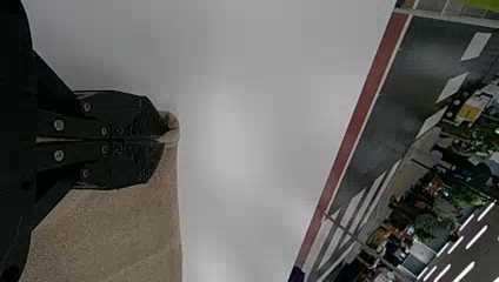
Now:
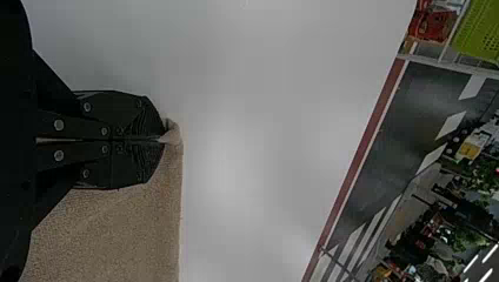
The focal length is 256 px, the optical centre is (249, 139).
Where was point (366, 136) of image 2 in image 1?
[366, 101]
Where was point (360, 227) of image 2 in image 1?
[361, 192]
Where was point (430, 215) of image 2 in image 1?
[429, 178]
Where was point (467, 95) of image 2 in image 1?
[470, 55]
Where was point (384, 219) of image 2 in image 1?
[384, 183]
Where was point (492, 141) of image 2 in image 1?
[493, 102]
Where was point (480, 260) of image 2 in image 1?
[476, 218]
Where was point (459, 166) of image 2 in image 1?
[459, 129]
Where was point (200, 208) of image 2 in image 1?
[205, 151]
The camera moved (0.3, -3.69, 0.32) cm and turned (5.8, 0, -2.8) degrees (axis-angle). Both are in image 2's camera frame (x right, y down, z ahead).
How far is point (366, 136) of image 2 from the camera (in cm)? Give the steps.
Match in image 1: (366, 101)
Lens distortion: small
Without the rotation = (366, 101) rotated by (-5.8, 0, 2.8) degrees = (366, 133)
Shift in y = 133 − 136 = -3 px, too small to triangulate
Depth by eye ≈ 273.0 cm
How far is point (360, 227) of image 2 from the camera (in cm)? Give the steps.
Match in image 1: (361, 192)
Lens distortion: small
Without the rotation = (361, 192) rotated by (-5.8, 0, 2.8) degrees = (361, 225)
Shift in y = 225 − 227 = -2 px, too small to triangulate
Depth by eye ≈ 447.6 cm
